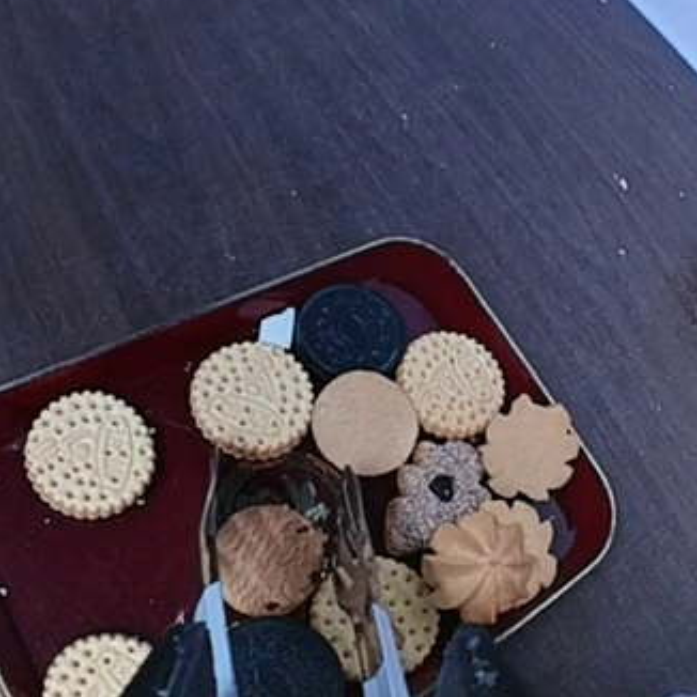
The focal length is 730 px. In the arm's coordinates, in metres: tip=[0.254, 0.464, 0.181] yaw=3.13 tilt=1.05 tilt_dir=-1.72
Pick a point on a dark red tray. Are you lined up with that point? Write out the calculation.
Dark red tray: at (43, 578)
Where the gripper would land if it went straight down: (218, 692)
Error right in the picture ≈ -0.064 m
Error up in the picture ≈ 0.035 m
Picture right, in the arm's axes = (cos(yaw), sin(yaw)) = (cos(3.13), sin(3.13)) = (-1.000, 0.012)
Picture up, in the arm's axes = (-sin(yaw), cos(yaw)) = (-0.012, -1.000)
Move = error right · picture right + error up · picture up = -0.064 · (-1.000, 0.012) + 0.035 · (-0.012, -1.000) = (0.064, -0.036) m
Target = tip + move = (0.254, 0.464) + (0.064, -0.036) = (0.318, 0.428) m
Length of the move = √(0.064² + (-0.036)²) = 0.073 m
Lined up (within 0.02 m)? 0.073 ≥ 0.02, so no
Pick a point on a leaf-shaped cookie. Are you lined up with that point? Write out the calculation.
Leaf-shaped cookie: at (529, 454)
Where the gripper would land if it went straight down: (218, 692)
Error right in the picture ≈ 0.120 m
Error up in the picture ≈ 0.091 m
Picture right, in the arm's axes = (cos(yaw), sin(yaw)) = (cos(3.13), sin(3.13)) = (-1.000, 0.012)
Picture up, in the arm's axes = (-sin(yaw), cos(yaw)) = (-0.012, -1.000)
Move = error right · picture right + error up · picture up = 0.120 · (-1.000, 0.012) + 0.091 · (-0.012, -1.000) = (-0.121, -0.090) m
Target = tip + move = (0.254, 0.464) + (-0.121, -0.090) = (0.133, 0.374) m
Length of the move = √((-0.121)² + (-0.090)²) = 0.151 m
Lined up (within 0.02 m)? 0.151 ≥ 0.02, so no
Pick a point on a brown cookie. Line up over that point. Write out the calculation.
Brown cookie: at (439, 486)
Where the gripper would land if it went straight down: (218, 692)
Error right in the picture ≈ 0.082 m
Error up in the picture ≈ 0.080 m
Picture right, in the arm's axes = (cos(yaw), sin(yaw)) = (cos(3.13), sin(3.13)) = (-1.000, 0.012)
Picture up, in the arm's axes = (-sin(yaw), cos(yaw)) = (-0.012, -1.000)
Move = error right · picture right + error up · picture up = 0.082 · (-1.000, 0.012) + 0.080 · (-0.012, -1.000) = (-0.083, -0.079) m
Target = tip + move = (0.254, 0.464) + (-0.083, -0.079) = (0.171, 0.385) m
Length of the move = √((-0.083)² + (-0.079)²) = 0.115 m
Already lined up (within 0.02 m)? 0.115 ≥ 0.02, so no
